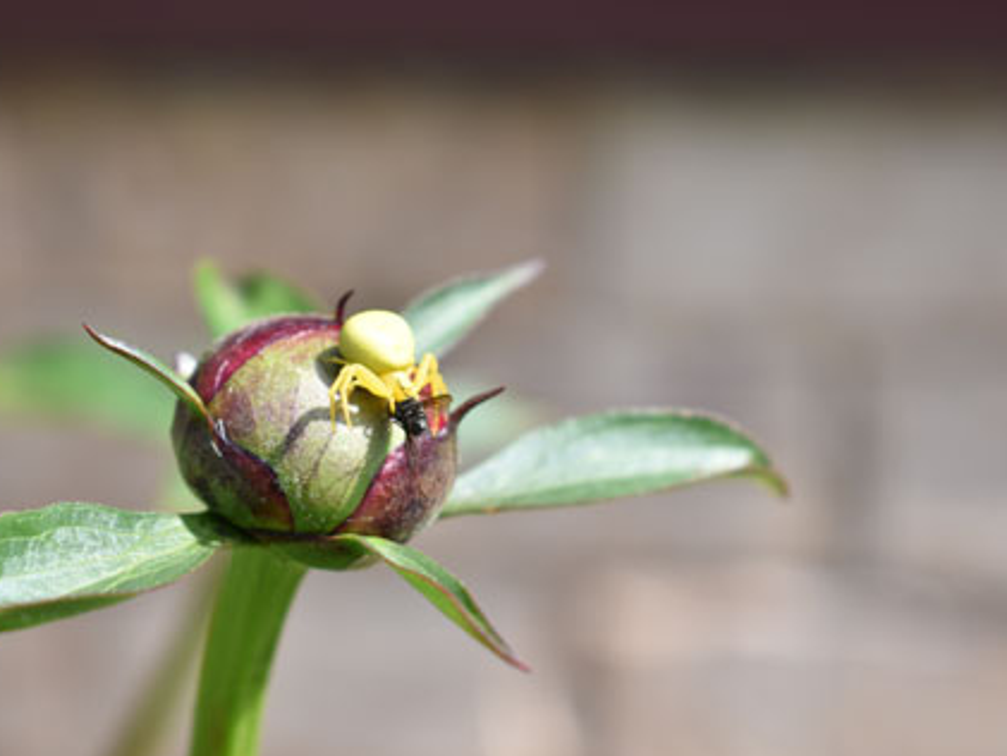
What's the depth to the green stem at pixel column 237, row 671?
206 millimetres.

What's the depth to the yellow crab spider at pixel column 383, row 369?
194 millimetres.

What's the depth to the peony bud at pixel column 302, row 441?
194 millimetres.

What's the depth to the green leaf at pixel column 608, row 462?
210 millimetres.

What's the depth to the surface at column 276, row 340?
199 millimetres.

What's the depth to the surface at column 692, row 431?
213 millimetres.

